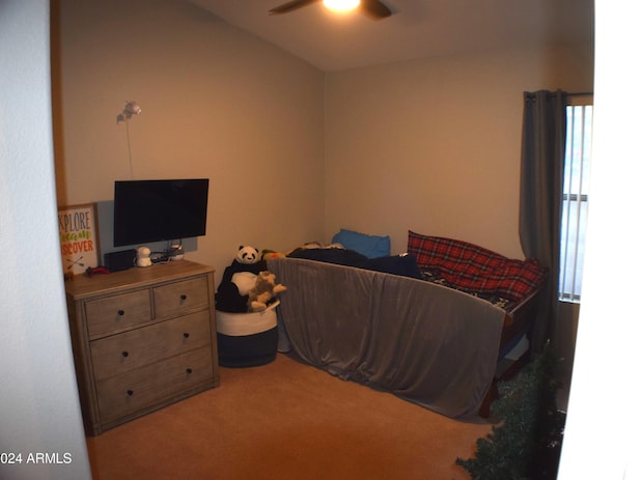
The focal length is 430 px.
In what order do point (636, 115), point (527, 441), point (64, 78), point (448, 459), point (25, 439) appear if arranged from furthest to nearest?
point (64, 78) > point (448, 459) > point (527, 441) > point (25, 439) > point (636, 115)

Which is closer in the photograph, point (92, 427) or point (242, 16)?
point (92, 427)

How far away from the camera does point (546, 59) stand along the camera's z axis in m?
3.22

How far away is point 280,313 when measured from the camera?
3579 mm

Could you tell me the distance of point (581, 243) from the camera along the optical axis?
10.6ft

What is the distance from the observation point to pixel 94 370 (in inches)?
97.9

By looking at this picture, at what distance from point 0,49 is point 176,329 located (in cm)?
241

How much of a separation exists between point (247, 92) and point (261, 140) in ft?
1.43

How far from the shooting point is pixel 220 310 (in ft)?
10.9

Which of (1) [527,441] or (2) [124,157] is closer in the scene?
(1) [527,441]

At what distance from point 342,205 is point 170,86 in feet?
6.97

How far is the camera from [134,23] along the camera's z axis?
3.02m

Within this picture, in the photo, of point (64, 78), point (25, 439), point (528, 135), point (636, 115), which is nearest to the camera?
point (636, 115)

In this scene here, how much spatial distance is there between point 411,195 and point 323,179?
1.09 meters

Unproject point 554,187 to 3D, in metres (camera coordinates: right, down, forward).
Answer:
(1.75, -0.39, 3.18)

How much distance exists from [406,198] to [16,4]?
3733mm

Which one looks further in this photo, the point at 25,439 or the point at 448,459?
the point at 448,459

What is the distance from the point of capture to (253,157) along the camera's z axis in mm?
3951

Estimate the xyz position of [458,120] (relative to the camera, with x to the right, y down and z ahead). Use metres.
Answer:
(1.21, -1.04, 3.74)

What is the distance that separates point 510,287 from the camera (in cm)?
314

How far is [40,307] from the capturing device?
2.42 ft

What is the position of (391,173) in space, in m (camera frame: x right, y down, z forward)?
(0.71, -0.66, 4.24)

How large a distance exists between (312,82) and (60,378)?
4186 millimetres
